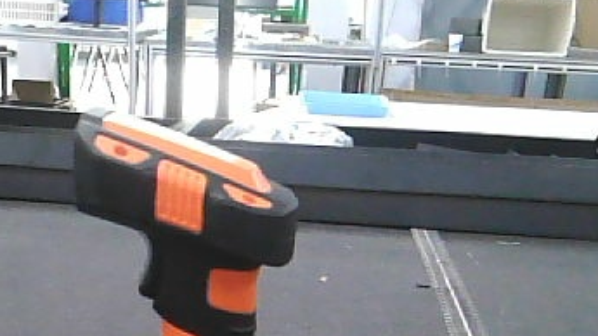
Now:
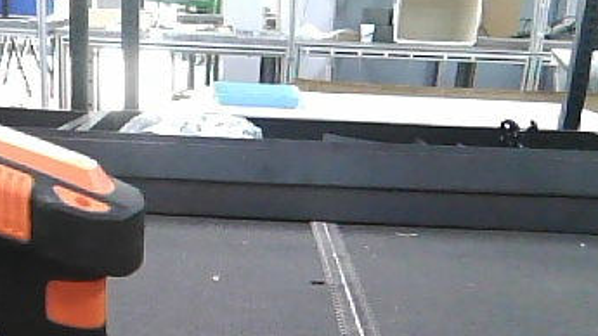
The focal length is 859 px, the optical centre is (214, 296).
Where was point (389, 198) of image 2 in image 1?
[490, 207]
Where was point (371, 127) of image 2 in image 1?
[463, 137]
